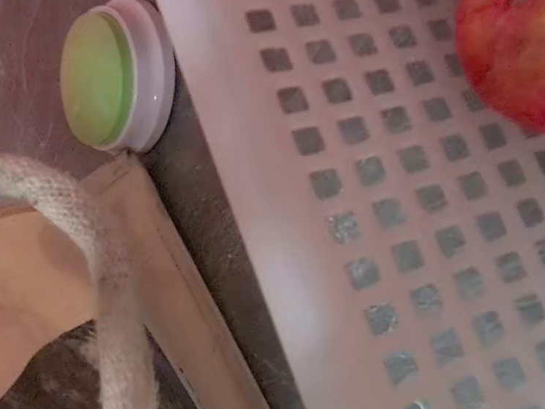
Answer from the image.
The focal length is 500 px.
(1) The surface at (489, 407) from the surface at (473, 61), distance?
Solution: 77 mm
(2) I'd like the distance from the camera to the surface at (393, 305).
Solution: 124 mm
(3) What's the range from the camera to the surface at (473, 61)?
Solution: 149 mm
